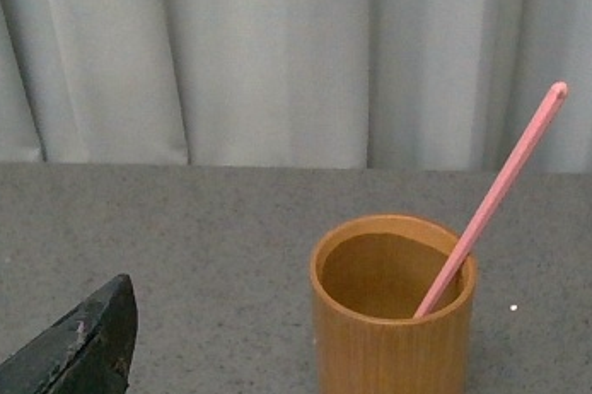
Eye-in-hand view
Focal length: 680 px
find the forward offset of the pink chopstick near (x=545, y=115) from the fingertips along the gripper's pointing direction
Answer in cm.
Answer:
18 cm
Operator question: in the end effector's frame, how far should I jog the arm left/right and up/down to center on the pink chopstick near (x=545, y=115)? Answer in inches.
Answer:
3 in right; 3 in down
